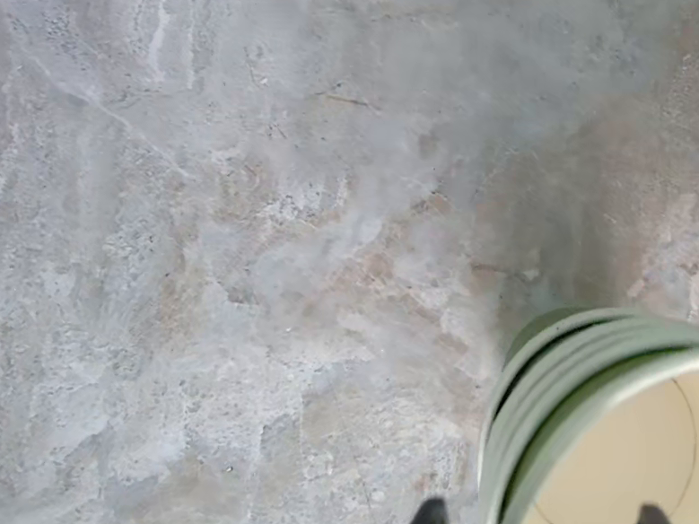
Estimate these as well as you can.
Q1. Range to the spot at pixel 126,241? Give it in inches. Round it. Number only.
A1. 13

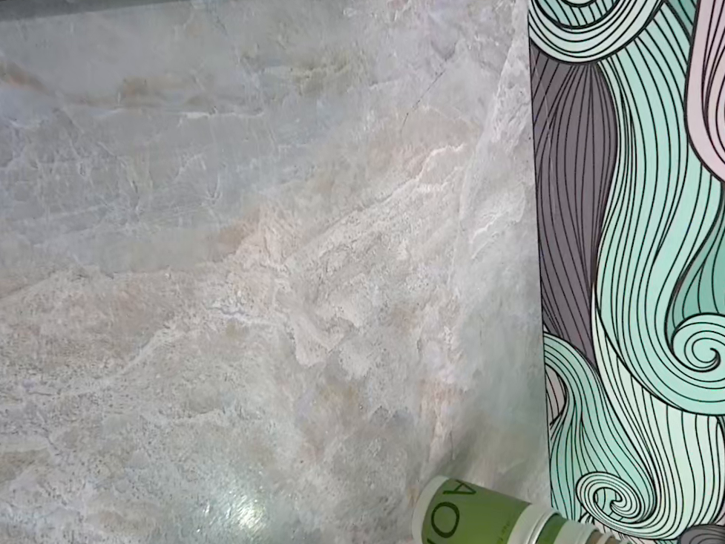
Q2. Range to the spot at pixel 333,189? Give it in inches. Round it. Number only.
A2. 13

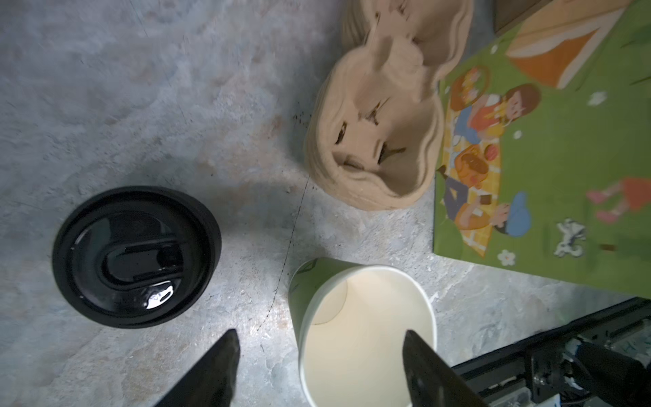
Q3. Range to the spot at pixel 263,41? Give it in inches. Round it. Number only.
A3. 9

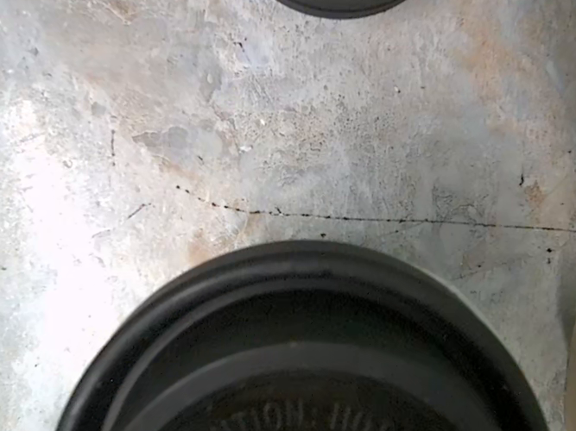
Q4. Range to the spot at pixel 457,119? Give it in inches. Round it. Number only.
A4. 8

